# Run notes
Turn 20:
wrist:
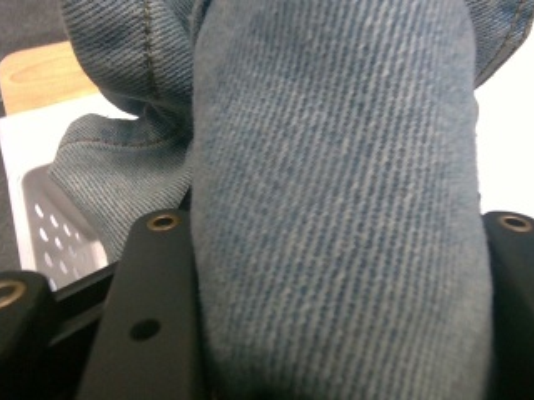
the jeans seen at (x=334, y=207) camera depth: 58 millimeters
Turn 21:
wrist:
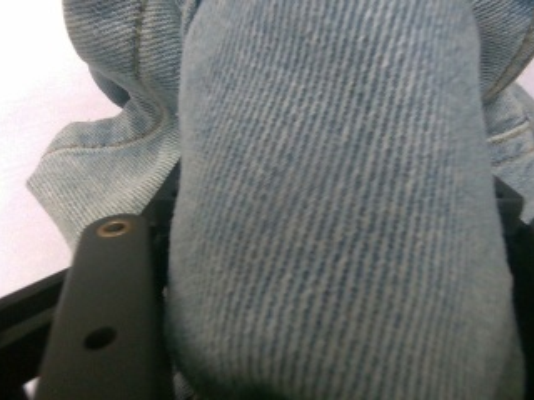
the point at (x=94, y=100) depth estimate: 171 millimeters
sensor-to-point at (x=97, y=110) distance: 170 millimeters
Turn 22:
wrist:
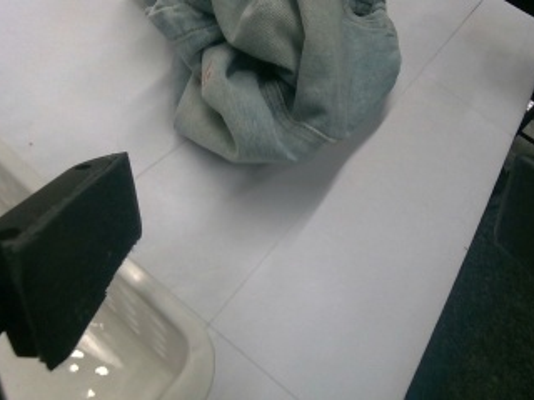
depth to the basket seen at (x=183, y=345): 116 millimeters
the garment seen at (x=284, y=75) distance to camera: 204 millimeters
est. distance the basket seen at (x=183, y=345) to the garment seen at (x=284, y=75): 150 millimeters
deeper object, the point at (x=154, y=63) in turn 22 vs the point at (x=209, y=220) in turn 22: The point at (x=154, y=63) in turn 22
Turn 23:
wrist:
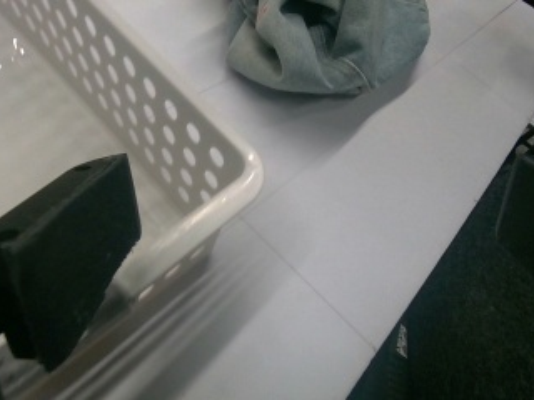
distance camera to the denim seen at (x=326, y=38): 237 millimeters
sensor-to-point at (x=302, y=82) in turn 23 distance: 228 millimeters
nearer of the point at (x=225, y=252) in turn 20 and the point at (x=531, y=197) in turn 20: The point at (x=225, y=252) in turn 20
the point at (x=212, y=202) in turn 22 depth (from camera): 229 millimeters
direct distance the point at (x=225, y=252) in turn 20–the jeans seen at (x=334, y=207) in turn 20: 21 millimeters
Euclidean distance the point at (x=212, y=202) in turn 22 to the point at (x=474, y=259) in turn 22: 185 millimeters
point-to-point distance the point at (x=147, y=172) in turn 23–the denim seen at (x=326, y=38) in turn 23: 143 millimeters
